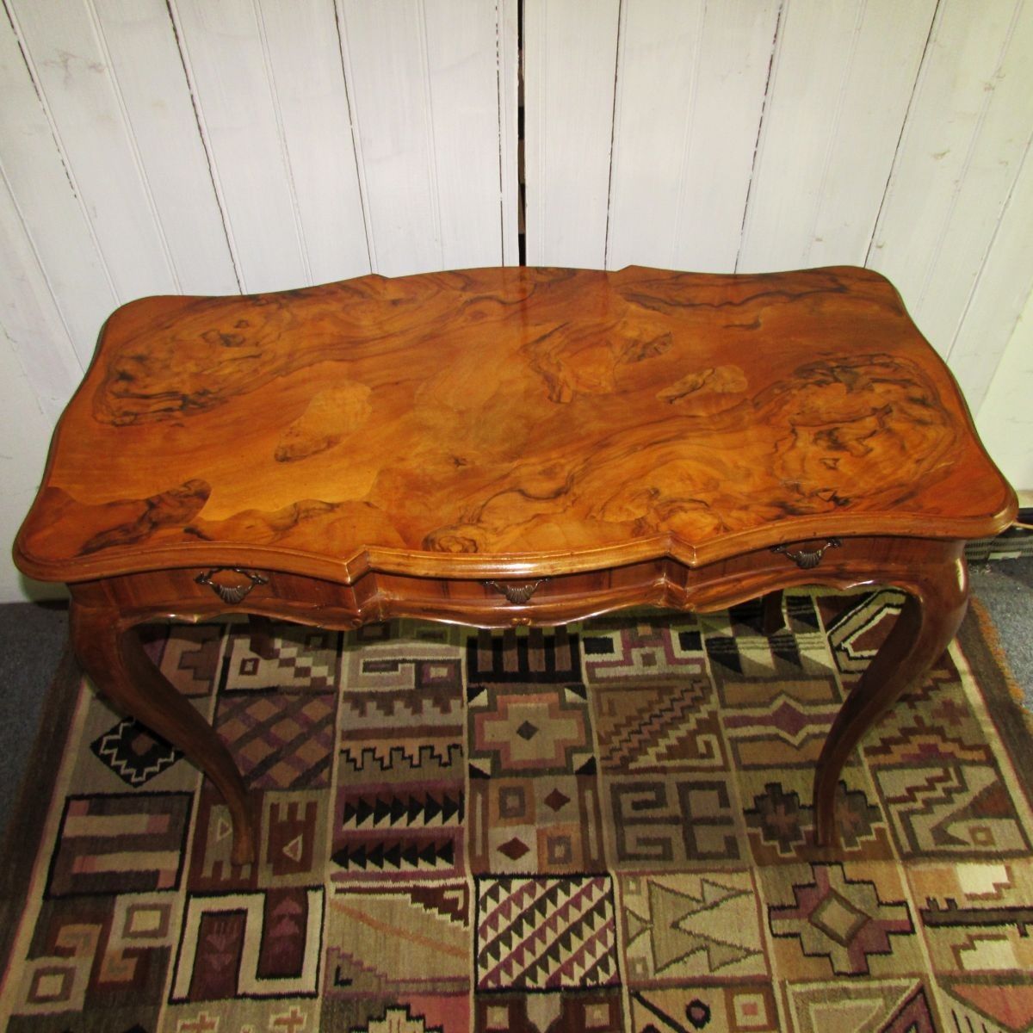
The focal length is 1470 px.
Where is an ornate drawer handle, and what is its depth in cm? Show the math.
Position in the image: (231, 589)
Edge pixels: (194, 579), (267, 584)
Size in pixels = √((267 − 194)² + (584 − 579)²) = 73 px
Actual size ≈ 8.9 cm
Depth = focal length × actual size / size in pixels = 1470 × 8.9 / 73 = 179.2 cm
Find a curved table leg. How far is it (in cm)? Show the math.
Position in the image: (890, 675)
Edge pixels: (816, 838), (959, 559)
Size in pixels = √((959 − 816)² + (838 − 559)²) = 314 px
Actual size ≈ 41.3 cm
Depth = focal length × actual size / size in pixels = 1470 × 41.3 / 314 = 193.3 cm
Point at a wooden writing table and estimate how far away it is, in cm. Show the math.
Position in the image: (506, 470)
Edge pixels: (43, 485), (976, 448)
Size in pixels = √((976 − 43)² + (485 − 448)²) = 934 px
Actual size ≈ 117.0 cm
Depth = focal length × actual size / size in pixels = 1470 × 117.0 / 934 = 184.1 cm
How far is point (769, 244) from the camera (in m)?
2.225
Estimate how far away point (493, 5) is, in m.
1.955
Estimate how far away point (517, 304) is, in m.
2.035
